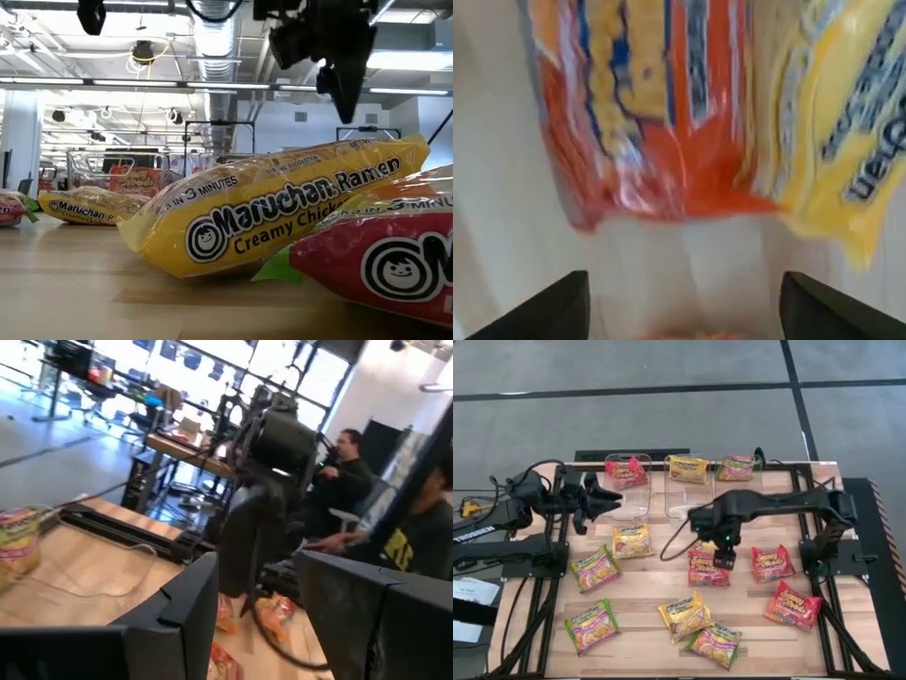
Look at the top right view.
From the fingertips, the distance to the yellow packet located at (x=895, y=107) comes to 127 millimeters.
